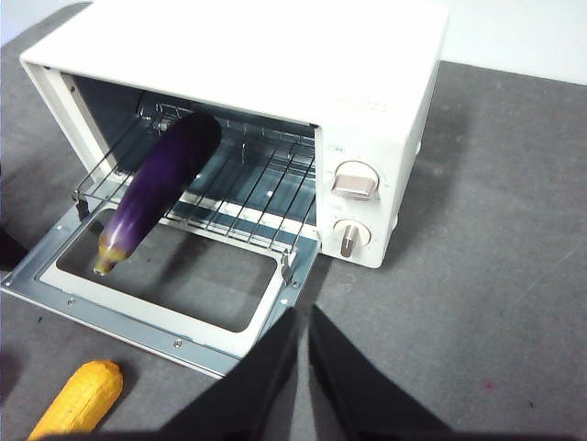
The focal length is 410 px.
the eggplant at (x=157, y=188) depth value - 42 centimeters
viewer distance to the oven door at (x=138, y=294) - 45 centimeters
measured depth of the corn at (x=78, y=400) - 35 centimeters
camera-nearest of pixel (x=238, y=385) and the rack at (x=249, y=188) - pixel (x=238, y=385)
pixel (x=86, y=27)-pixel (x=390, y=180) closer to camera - pixel (x=390, y=180)
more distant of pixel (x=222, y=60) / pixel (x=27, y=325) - pixel (x=27, y=325)
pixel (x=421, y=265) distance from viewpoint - 46 centimeters
